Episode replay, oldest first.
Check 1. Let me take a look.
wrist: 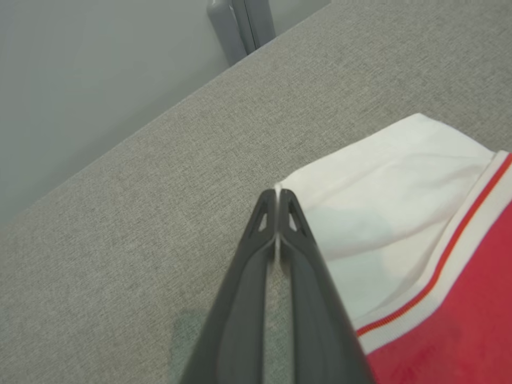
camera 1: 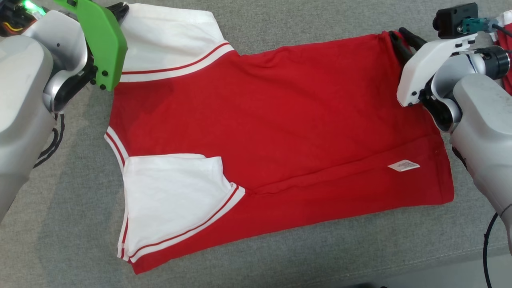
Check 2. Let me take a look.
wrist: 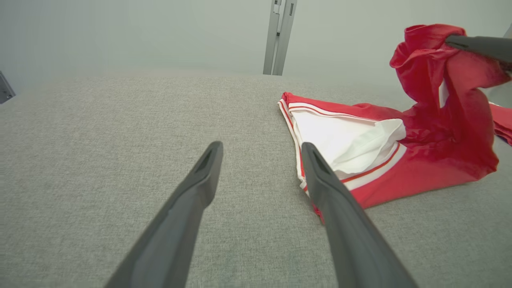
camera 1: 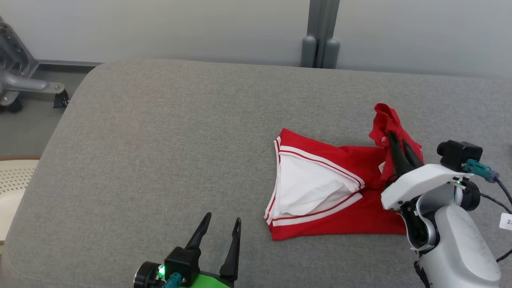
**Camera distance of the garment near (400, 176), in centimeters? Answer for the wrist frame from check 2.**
22 cm.

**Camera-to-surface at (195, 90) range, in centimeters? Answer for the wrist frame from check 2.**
34 cm.

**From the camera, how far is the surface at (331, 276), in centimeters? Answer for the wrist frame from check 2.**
16 cm.

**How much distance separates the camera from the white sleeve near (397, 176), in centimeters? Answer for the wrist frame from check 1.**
15 cm.

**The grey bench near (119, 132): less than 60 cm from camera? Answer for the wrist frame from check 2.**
Yes.

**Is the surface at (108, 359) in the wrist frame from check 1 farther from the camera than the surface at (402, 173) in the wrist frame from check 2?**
No.

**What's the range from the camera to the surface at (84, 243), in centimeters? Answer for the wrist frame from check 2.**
15 cm.

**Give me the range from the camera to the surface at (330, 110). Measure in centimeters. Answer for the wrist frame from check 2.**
29 cm.

